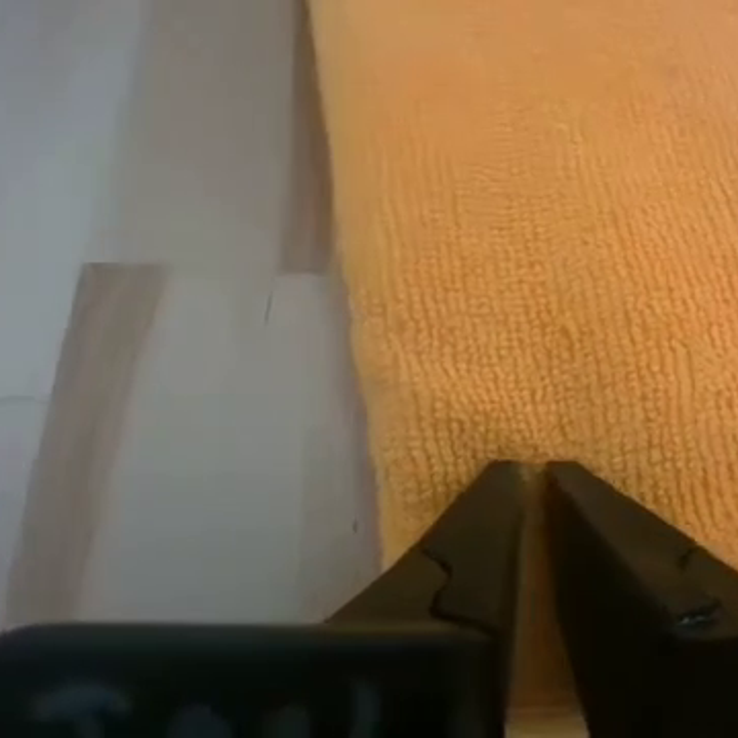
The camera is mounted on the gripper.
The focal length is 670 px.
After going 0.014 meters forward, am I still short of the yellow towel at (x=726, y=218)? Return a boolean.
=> True
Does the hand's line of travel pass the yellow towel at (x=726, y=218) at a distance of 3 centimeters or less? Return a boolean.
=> False
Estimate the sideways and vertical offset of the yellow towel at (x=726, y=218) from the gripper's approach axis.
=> 0.038 meters right, then 0.039 meters up
